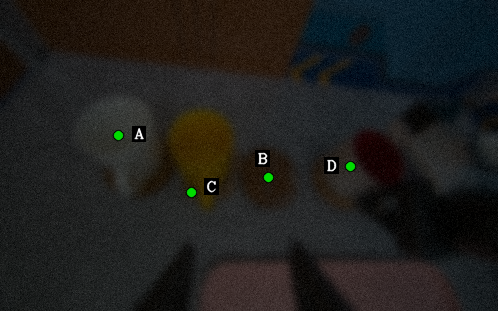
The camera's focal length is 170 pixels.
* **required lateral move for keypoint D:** Right
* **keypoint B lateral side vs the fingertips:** Right
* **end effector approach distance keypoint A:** 183mm
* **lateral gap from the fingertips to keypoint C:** Left: 82mm
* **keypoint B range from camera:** 315mm
